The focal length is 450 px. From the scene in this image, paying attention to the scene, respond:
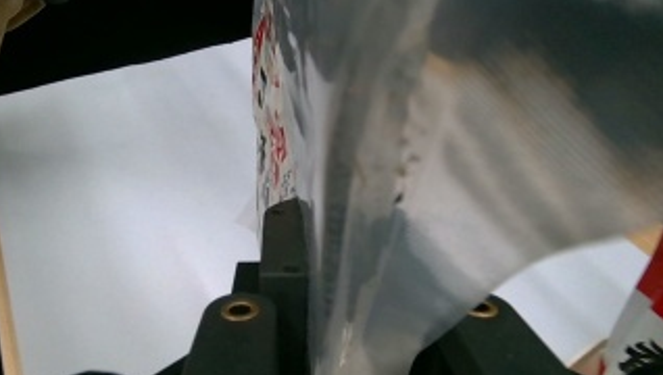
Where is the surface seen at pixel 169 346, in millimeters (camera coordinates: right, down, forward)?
(-120, 119, 323)

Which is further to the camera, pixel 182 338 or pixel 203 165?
pixel 203 165

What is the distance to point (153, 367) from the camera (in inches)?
12.23

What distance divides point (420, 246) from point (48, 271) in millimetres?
386

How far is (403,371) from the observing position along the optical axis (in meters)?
0.074

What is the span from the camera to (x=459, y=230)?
0.063 m

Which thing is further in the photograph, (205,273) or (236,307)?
(205,273)

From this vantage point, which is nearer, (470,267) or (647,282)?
(470,267)

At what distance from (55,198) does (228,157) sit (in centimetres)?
17.1

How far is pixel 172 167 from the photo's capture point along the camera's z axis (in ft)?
1.473

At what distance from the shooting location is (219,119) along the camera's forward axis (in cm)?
50.9

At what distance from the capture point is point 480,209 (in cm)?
6.2

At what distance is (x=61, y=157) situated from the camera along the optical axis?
0.444 meters

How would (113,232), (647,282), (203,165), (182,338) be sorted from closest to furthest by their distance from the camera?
(647,282) < (182,338) < (113,232) < (203,165)

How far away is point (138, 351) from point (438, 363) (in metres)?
0.307

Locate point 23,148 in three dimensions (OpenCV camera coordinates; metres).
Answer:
(-0.323, -0.041, 0.448)

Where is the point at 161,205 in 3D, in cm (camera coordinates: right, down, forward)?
(-16.1, 1.7, 41.5)

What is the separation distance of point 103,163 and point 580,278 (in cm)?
46.0

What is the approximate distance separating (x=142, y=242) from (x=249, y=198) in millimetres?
105

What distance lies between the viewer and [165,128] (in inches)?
19.27

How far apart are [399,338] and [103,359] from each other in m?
0.314

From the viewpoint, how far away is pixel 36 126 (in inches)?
18.62

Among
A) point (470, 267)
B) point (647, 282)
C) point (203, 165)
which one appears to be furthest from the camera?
point (203, 165)
